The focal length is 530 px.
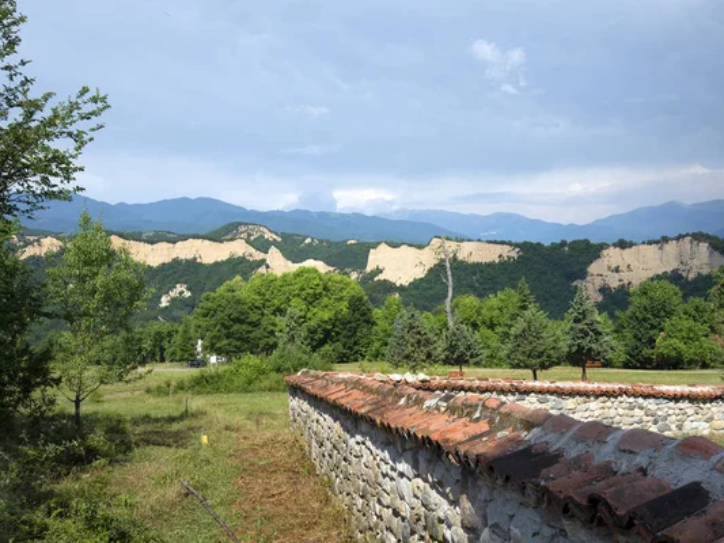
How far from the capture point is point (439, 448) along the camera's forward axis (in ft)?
11.9

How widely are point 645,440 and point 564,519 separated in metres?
0.51

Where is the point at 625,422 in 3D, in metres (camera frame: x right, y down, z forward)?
(6.03, 3.47, 12.02)

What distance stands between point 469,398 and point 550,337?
89.2 feet

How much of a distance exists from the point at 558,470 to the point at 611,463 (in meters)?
0.24

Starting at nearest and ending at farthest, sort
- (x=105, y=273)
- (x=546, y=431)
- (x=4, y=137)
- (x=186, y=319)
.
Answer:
(x=546, y=431), (x=4, y=137), (x=105, y=273), (x=186, y=319)

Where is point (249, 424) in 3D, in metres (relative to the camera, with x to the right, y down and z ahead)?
(-3.27, 4.44, 15.42)

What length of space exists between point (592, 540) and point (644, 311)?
6135 centimetres

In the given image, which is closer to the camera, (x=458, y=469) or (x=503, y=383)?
(x=458, y=469)

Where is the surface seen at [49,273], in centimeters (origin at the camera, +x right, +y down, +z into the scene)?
(-764, 5, 1306)

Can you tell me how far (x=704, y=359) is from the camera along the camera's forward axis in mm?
46875

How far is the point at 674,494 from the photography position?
6.20 feet

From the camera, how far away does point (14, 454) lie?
11.0m

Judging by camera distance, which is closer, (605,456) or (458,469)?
(605,456)

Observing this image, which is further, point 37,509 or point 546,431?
point 37,509

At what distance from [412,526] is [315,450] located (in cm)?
503

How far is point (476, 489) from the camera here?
10.7ft

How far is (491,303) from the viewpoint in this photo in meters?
68.8

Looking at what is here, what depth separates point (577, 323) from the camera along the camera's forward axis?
3096cm

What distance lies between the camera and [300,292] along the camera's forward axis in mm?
61482

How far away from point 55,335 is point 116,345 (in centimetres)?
166

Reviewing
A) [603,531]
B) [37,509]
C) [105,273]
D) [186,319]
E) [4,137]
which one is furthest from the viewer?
[186,319]

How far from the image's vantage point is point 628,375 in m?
36.5
